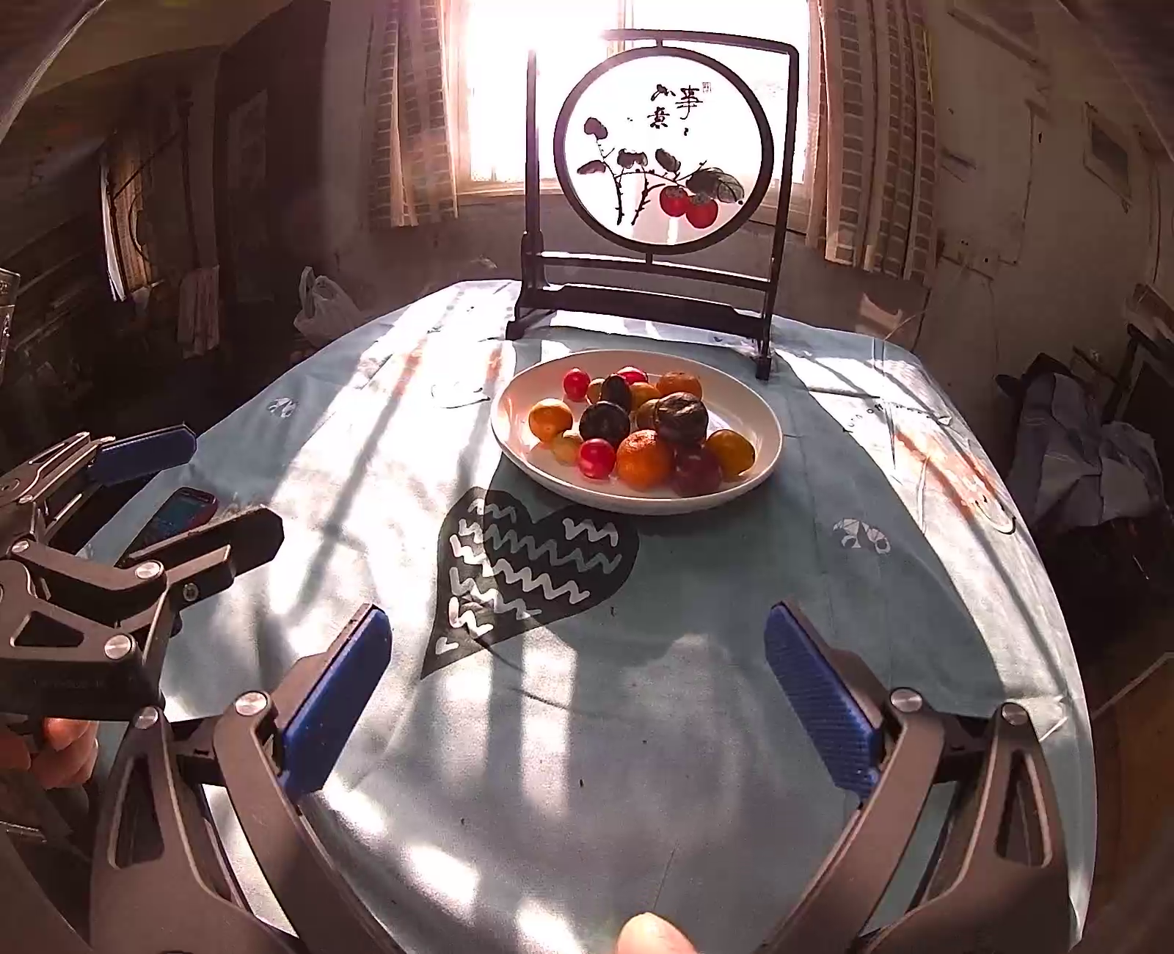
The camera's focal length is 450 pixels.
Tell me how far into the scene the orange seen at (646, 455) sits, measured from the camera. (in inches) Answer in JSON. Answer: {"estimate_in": 13.0}
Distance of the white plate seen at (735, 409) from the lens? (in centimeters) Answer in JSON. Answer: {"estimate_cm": 42.8}
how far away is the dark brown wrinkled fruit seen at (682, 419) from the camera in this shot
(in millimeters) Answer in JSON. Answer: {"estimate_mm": 316}
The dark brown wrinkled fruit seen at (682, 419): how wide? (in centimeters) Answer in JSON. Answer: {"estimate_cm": 3.9}
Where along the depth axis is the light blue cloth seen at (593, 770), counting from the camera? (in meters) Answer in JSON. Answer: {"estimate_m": 0.188}
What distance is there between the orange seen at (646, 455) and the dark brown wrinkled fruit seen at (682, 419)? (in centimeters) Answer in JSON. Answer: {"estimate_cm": 3.8}
